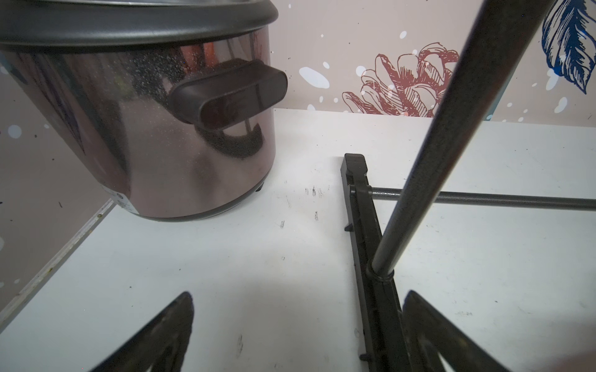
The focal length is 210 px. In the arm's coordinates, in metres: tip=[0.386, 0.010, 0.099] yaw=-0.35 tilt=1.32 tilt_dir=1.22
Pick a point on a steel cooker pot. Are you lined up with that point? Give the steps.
Steel cooker pot: at (145, 128)
Going straight down, the gripper lands at: (294, 351)
Gap right in the picture ≈ -0.100 m
Gap up in the picture ≈ 0.086 m
Picture right, in the arm's axes = (cos(yaw), sin(yaw)) = (cos(-0.35), sin(-0.35)) = (0.939, -0.343)
Picture up, in the arm's axes = (-sin(yaw), cos(yaw)) = (0.343, 0.939)
Move = gap right · picture right + gap up · picture up = -0.100 · (0.939, -0.343) + 0.086 · (0.343, 0.939) = (-0.064, 0.115) m
Goal = tip + move = (0.386, 0.010) + (-0.064, 0.115) = (0.322, 0.125) m
Distance to move = √((-0.064)² + 0.115²) = 0.132 m
Lined up (within 0.02 m)? 0.132 ≥ 0.02, so no
